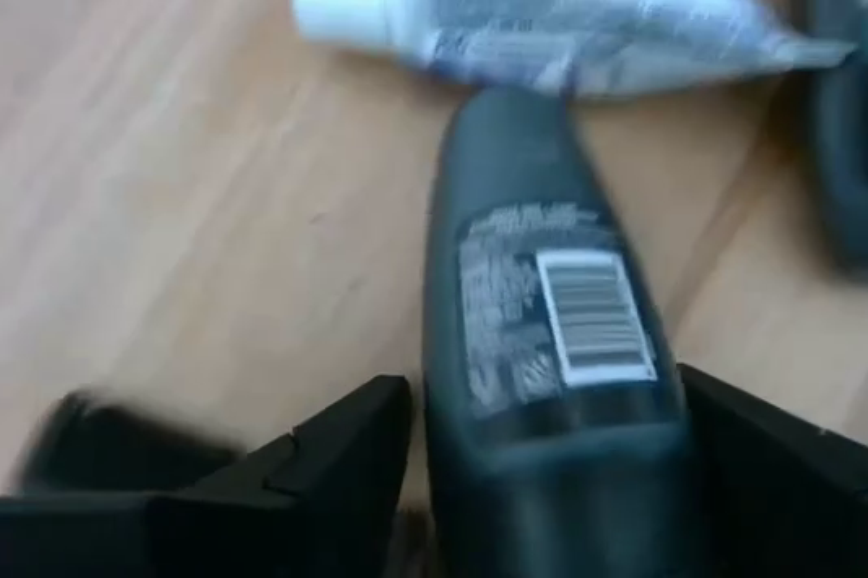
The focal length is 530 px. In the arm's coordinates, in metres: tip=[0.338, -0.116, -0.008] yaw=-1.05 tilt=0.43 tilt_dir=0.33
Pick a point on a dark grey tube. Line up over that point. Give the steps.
Dark grey tube: pixel (546, 319)
Where the gripper would land: (534, 384)
Gap right in the picture ≈ -0.005 m, after correcting for the viewing angle (in raw pixels, the point is right of the landing spot)
Gap up in the picture ≈ 0.013 m
Picture right, in the arm's axes = (cos(yaw), sin(yaw)) = (cos(-1.05), sin(-1.05)) = (0.498, -0.867)
Picture up, in the arm's axes = (-sin(yaw), cos(yaw)) = (0.867, 0.498)
Move = gap right × picture right + gap up × picture up = -0.005 × (0.498, -0.867) + 0.013 × (0.867, 0.498) = (0.009, 0.011) m
Goal = tip + move = (0.338, -0.116) + (0.009, 0.011) = (0.347, -0.105) m
Length of the move = √(0.009² + 0.011²) = 0.014 m
Already lined up (within 0.02 m)? 0.014 < 0.02, so yes
